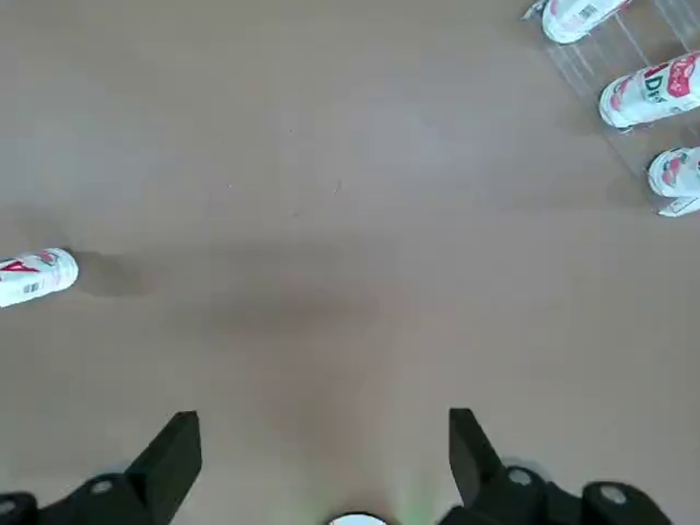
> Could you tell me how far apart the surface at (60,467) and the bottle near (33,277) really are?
approx. 384mm
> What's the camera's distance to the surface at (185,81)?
approx. 602mm
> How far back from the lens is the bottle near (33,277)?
approx. 568mm
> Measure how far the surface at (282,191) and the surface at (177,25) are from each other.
approx. 271mm
